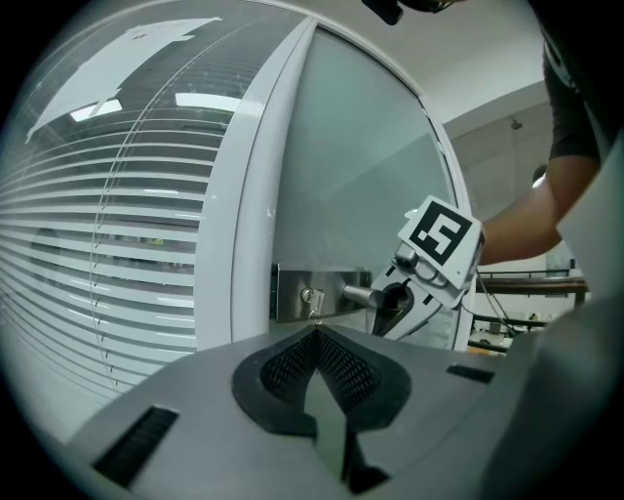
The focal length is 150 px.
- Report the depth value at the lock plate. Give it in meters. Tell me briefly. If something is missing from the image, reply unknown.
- Estimated at 0.176 meters.
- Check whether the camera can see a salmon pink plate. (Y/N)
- N
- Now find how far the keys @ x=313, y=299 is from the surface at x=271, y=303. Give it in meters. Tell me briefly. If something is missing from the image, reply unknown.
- Just about 0.054 meters.
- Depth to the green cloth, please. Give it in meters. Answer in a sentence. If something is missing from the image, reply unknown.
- unknown
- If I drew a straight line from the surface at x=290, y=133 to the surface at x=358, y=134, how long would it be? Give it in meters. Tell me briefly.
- Roughly 0.176 meters in a straight line.
